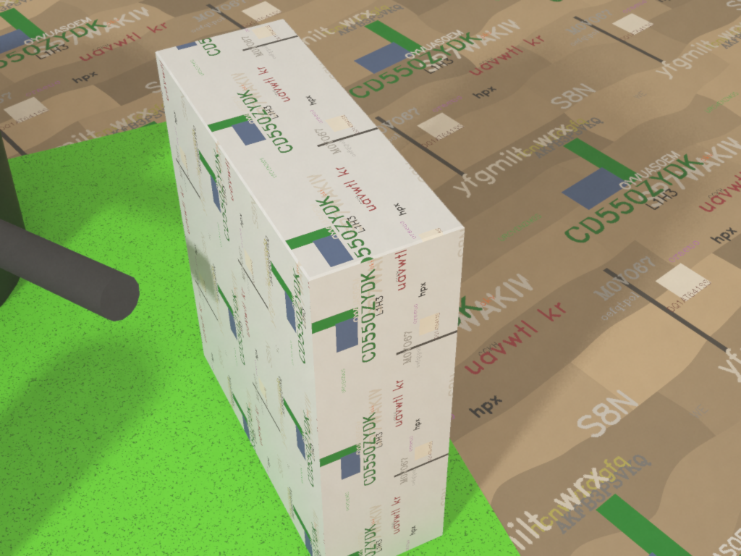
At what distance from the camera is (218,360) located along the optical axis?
0.60 meters

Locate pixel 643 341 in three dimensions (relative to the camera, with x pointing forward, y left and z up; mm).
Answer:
(647, -162, -38)

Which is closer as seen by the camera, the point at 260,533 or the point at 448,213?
the point at 448,213

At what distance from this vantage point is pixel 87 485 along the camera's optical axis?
57.3cm

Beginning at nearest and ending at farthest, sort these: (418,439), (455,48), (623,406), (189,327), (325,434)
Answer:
(325,434) → (418,439) → (623,406) → (189,327) → (455,48)

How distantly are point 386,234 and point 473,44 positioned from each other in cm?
52.0

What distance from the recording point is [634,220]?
0.73 metres

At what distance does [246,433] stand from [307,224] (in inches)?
8.57

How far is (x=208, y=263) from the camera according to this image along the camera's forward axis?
0.54m

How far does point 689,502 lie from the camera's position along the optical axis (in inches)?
22.20

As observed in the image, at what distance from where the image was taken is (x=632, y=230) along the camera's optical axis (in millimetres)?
719

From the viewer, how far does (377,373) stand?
1.444 feet

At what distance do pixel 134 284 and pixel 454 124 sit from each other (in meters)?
0.38

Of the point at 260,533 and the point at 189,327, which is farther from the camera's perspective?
the point at 189,327

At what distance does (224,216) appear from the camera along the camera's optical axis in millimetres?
476

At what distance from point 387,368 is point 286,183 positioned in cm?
8.5

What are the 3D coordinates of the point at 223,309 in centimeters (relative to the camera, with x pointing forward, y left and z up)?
(54.2, 7.3, -1.6)
